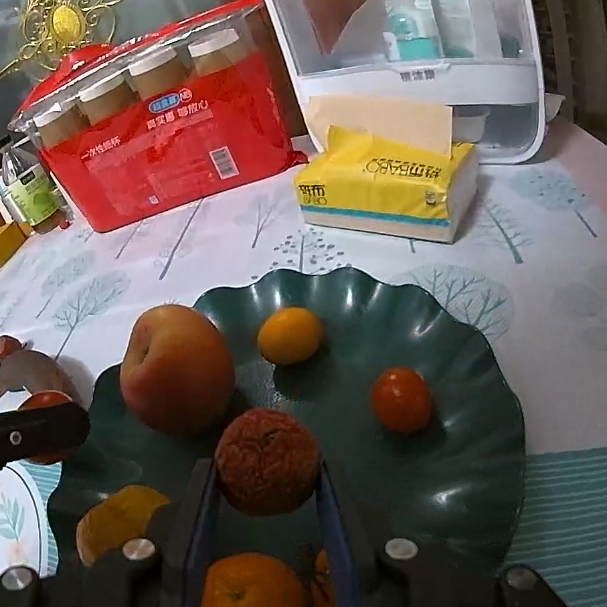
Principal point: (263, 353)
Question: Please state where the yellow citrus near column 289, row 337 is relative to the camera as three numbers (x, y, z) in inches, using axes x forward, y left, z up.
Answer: 8.7, -0.5, 0.6

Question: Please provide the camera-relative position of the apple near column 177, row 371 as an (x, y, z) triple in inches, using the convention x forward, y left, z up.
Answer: 7.5, 1.7, -0.1

